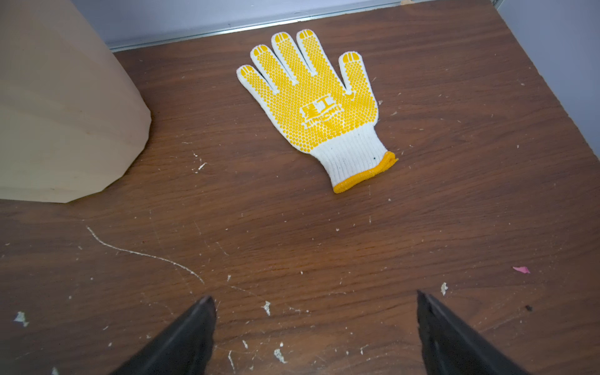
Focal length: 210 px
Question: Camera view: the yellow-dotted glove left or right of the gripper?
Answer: right

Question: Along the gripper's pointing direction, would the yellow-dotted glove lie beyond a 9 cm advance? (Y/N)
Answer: Y

